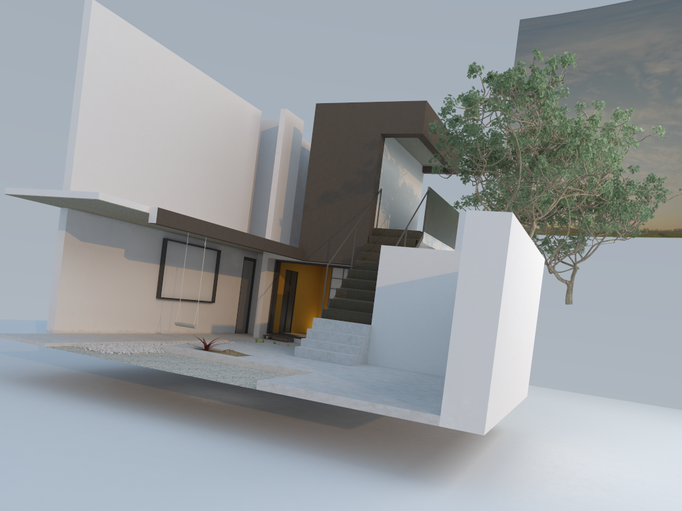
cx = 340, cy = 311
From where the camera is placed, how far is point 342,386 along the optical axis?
7.65 meters

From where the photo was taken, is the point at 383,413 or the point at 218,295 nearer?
the point at 383,413

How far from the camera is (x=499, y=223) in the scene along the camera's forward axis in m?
6.19

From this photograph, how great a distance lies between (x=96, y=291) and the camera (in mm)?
10937

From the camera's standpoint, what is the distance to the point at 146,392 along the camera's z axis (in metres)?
9.53

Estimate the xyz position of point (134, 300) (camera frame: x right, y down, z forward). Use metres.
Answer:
(-4.17, -0.21, 11.85)

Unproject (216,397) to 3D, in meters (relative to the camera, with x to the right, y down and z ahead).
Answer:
(-2.09, 1.45, 9.86)

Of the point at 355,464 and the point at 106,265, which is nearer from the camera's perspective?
the point at 355,464

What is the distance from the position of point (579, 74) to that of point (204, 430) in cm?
2180

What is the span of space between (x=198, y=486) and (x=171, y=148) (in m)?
8.83

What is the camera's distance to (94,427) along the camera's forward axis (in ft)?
23.0

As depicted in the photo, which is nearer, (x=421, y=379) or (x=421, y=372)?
(x=421, y=379)

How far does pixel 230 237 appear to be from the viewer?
36.9 ft

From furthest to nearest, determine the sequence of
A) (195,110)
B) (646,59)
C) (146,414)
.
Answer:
1. (646,59)
2. (195,110)
3. (146,414)

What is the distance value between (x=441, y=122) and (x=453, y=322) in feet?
30.2

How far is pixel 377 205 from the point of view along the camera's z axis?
1374cm

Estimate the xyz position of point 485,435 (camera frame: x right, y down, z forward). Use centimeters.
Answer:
(234, 201, 948)

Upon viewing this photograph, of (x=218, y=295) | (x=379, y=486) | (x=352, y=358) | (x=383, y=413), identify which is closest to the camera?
(x=379, y=486)

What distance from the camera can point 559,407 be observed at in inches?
550

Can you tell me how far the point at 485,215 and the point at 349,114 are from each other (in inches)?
329

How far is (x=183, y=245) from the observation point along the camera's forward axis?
1299 centimetres

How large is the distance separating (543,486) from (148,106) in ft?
32.4

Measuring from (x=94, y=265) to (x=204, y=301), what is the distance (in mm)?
3280
